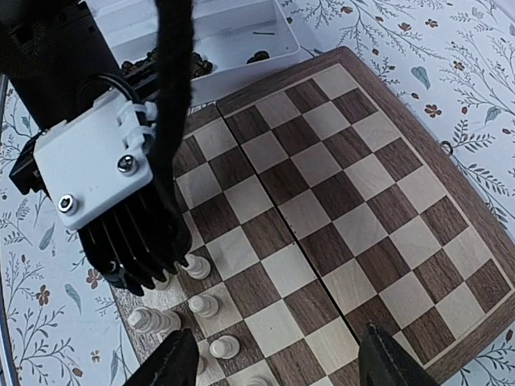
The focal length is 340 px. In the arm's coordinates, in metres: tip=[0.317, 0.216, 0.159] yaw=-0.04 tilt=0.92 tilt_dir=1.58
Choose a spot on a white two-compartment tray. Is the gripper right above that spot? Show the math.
White two-compartment tray: pixel (240, 20)
Spot straight below the gripper: (289, 338)
Gap right in the picture ≈ -0.043 m
Gap up in the picture ≈ 0.329 m
Picture right, in the arm's axes = (cos(yaw), sin(yaw)) = (cos(-0.04), sin(-0.04)) = (0.999, -0.040)
Picture up, in the arm's axes = (-sin(yaw), cos(yaw)) = (0.040, 0.999)
Move = gap right * picture right + gap up * picture up = -0.043 * (0.999, -0.040) + 0.329 * (0.040, 0.999) = (-0.030, 0.330) m
Goal = tip + move = (0.317, 0.216) + (-0.030, 0.330) = (0.287, 0.546) m
Length of the move = sqrt((-0.030)^2 + 0.330^2) = 0.331 m
Lined up (within 0.02 m)? 0.331 >= 0.02, so no
